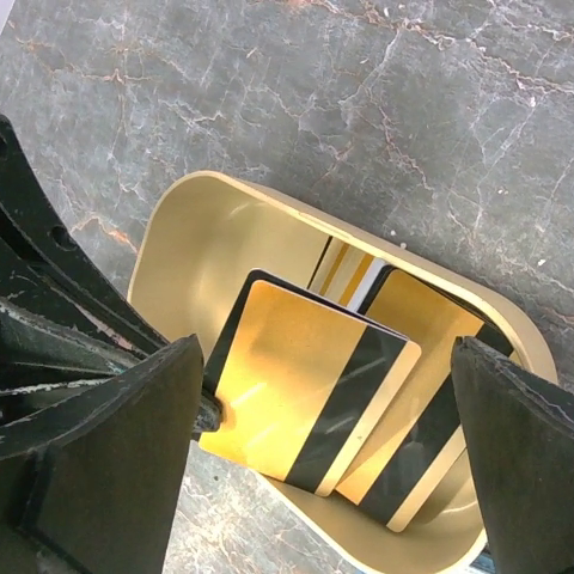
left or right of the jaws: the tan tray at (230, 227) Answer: Left, I think.
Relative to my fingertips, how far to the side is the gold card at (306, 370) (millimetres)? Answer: For the gold card at (306, 370): 6 millimetres to the left.
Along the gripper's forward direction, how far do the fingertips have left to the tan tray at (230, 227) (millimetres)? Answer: 110 millimetres or so.
